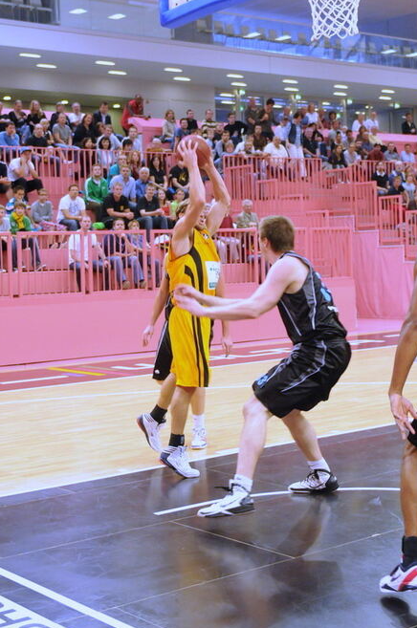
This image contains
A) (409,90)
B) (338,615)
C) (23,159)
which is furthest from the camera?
(409,90)

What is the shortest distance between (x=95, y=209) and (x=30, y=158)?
183cm

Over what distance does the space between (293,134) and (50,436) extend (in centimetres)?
1613

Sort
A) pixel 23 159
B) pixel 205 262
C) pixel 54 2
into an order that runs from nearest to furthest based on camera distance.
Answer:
pixel 205 262 → pixel 23 159 → pixel 54 2

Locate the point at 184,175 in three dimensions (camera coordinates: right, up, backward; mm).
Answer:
(-506, 2876, -18844)

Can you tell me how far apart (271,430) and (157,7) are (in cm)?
1798

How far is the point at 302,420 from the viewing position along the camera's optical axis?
6.06 m

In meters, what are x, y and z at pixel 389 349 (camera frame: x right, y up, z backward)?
(2.88, -0.56, -14.48)

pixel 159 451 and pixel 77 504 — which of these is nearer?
pixel 77 504

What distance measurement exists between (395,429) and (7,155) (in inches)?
484

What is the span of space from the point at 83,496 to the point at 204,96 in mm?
24277

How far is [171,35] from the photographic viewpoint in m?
24.0

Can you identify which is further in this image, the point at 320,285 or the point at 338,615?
the point at 320,285

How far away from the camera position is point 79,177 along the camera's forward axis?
19.0 m

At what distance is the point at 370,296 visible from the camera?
20.2 metres

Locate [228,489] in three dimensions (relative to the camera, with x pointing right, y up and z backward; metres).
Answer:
(0.12, -1.07, -5.58)

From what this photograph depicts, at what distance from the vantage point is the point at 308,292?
5642mm

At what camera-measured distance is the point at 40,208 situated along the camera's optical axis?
1587 cm

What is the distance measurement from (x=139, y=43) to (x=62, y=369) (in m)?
13.3

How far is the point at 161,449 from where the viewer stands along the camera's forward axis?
7.24 m

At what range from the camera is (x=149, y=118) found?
25.0 meters

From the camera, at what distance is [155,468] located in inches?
274

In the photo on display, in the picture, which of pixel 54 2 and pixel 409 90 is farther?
pixel 409 90
